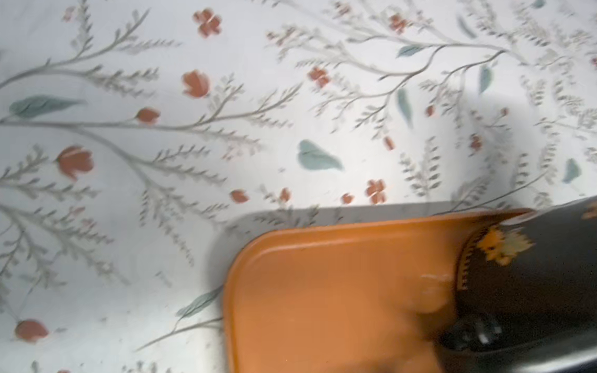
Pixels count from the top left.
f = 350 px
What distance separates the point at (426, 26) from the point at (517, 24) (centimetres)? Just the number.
11.7

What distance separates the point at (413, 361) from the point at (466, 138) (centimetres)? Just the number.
16.7

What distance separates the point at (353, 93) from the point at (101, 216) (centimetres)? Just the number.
17.2

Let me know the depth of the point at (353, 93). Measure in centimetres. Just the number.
25.3

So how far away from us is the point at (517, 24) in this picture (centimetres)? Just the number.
34.7

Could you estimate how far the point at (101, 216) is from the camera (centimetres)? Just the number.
17.5

